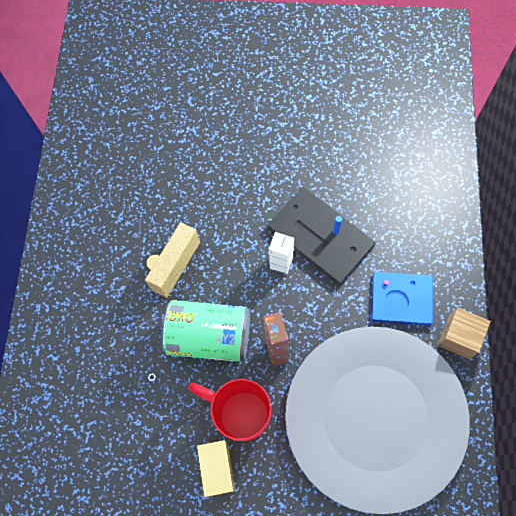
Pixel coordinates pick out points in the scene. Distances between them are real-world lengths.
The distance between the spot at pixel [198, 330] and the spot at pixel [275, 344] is 5 inches.
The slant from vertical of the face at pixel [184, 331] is 72 deg.
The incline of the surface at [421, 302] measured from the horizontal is 0 deg.
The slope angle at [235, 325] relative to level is 4 deg.
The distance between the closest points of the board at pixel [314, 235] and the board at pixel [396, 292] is 1 inch.
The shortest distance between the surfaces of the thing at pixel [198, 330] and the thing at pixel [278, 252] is 3 inches.
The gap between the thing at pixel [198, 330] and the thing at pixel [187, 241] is 1 inch.
